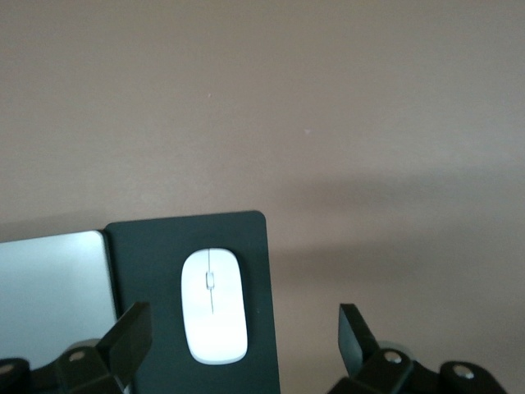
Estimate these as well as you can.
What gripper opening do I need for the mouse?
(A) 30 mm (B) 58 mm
(B) 58 mm
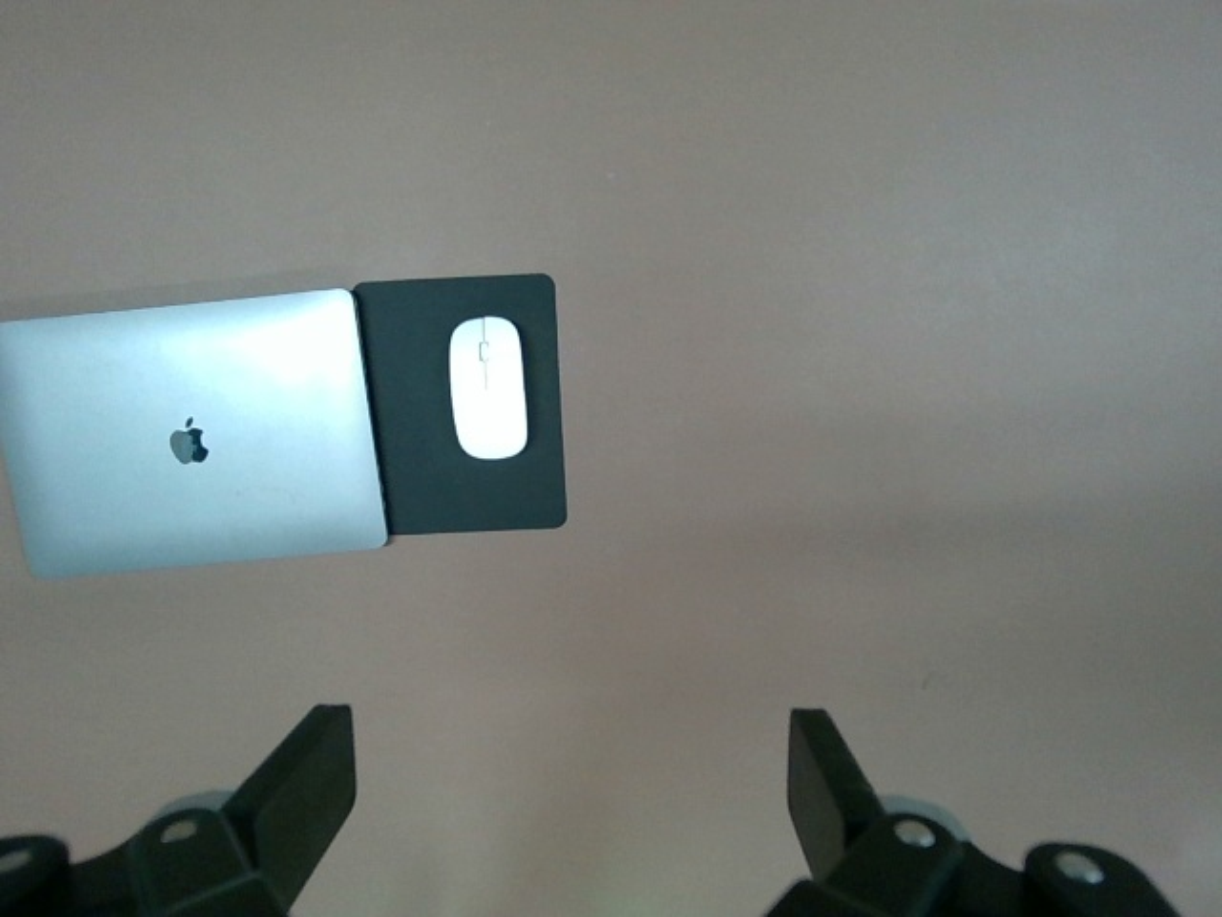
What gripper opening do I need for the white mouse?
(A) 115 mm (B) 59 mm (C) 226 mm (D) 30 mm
(B) 59 mm
